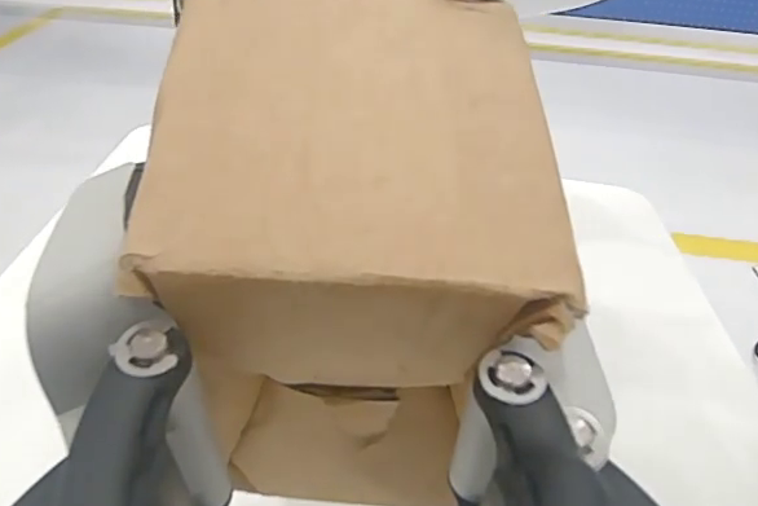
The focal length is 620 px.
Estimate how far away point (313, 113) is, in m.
0.101
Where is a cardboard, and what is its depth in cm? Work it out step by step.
Pixel: (353, 215)
Endpoints: (124, 242), (573, 242)
Size in the image = 573 − 124 = 449 px
True size ≈ 6.6 cm
Depth = focal length × true size / size in the image = 620 × 6.6 / 449 = 9.1 cm
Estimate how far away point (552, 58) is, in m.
2.869
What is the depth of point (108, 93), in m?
2.288
